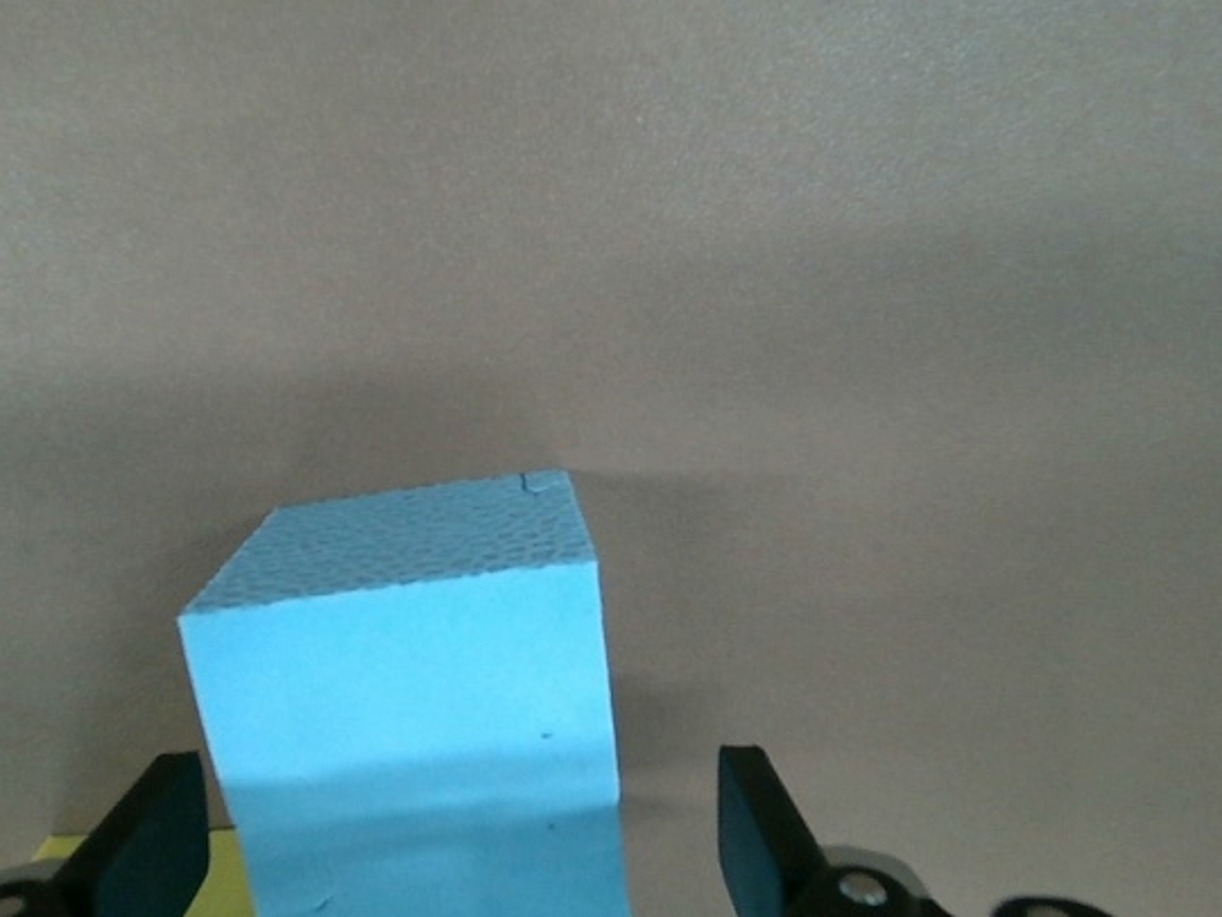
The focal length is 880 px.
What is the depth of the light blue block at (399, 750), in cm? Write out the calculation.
Actual size ≈ 5.6 cm
Edge pixels: (216, 772), (614, 726)
Apparent size = sqrt((614 - 216)^2 + (772 - 726)^2) = 401 px
Depth = focal length * actual size / apparent size = 880 * 5.6 / 401 = 12.3 cm
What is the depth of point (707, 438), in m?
0.18
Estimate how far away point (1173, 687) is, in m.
0.19
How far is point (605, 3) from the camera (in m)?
0.16
